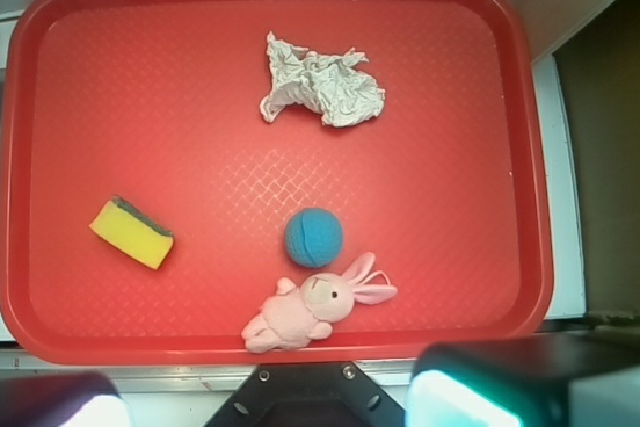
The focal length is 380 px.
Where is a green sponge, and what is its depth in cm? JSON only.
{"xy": [131, 233], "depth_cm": 25.6}
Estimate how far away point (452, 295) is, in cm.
28.4
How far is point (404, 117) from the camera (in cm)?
29.2
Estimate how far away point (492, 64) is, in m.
0.30
